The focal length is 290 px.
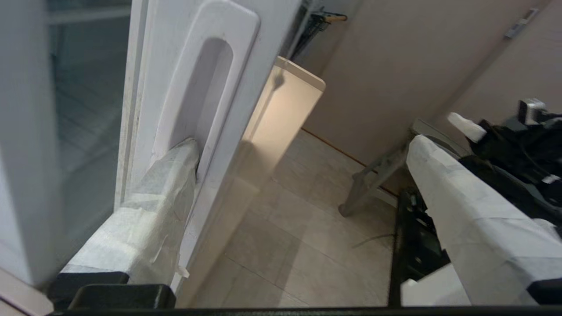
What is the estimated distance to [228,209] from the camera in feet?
1.42

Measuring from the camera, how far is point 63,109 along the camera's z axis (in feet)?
1.31

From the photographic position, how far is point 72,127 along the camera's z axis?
0.38m

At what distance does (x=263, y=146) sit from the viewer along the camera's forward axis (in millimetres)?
583
